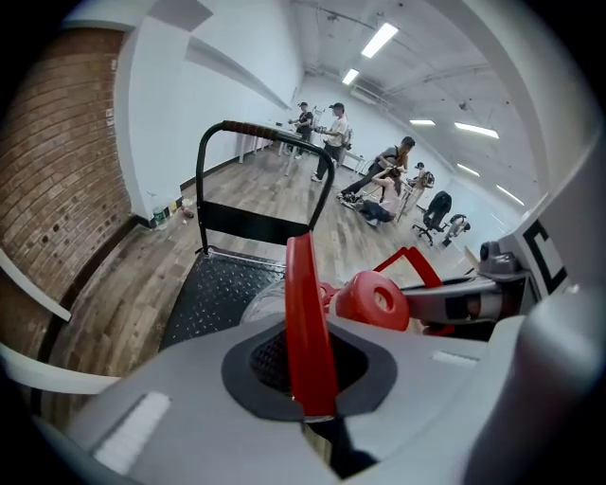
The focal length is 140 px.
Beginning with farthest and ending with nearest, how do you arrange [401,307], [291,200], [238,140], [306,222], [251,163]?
[251,163] > [238,140] > [291,200] > [306,222] > [401,307]

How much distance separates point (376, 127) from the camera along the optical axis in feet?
12.374

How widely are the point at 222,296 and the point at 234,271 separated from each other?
0.506 feet

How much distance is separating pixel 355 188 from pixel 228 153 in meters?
2.219

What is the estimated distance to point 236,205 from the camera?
1.378m

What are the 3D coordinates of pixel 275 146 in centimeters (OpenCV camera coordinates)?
(-85.0, -314.8, 409.3)

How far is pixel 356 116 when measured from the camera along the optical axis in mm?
3719

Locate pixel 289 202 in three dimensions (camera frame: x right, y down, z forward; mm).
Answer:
(-150, -511, 1756)

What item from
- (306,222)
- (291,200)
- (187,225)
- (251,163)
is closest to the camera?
(187,225)

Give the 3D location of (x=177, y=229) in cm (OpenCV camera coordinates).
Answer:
(-98.0, -10.3, 92.0)

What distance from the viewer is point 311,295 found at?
0.077 metres

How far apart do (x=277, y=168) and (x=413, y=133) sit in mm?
5185

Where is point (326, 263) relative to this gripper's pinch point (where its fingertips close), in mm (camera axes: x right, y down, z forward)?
(208, 130, 1098)

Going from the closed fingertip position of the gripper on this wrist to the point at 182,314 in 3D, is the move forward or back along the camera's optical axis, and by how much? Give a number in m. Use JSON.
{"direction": "forward", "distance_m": 0.352}

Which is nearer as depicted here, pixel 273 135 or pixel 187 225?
pixel 273 135

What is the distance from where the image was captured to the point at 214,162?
1665 millimetres

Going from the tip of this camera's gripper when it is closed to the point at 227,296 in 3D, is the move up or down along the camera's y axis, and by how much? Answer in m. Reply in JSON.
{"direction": "down", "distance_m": 0.198}

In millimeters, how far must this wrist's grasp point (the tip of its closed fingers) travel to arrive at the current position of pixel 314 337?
48

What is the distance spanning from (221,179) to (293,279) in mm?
2090

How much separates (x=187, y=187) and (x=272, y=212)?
1.043 meters

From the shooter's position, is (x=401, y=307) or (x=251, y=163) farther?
(x=251, y=163)

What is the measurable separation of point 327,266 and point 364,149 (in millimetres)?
4995

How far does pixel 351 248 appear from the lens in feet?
4.877

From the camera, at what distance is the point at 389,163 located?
185.7cm

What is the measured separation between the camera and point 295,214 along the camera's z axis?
1605 millimetres

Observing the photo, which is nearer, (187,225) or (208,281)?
(208,281)

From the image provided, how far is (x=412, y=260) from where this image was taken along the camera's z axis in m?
0.132
